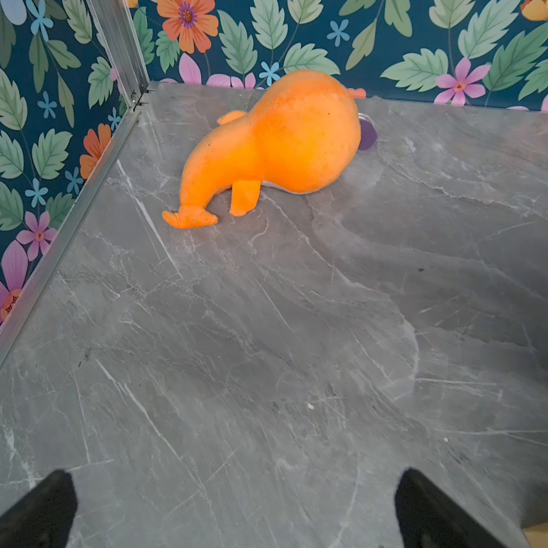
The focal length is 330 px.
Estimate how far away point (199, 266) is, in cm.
36.0
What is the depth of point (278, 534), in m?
0.25
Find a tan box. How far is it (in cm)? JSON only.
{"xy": [538, 534], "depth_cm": 22.6}
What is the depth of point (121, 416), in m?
0.30
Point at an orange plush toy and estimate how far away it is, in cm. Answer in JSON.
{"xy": [287, 145], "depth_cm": 32.6}
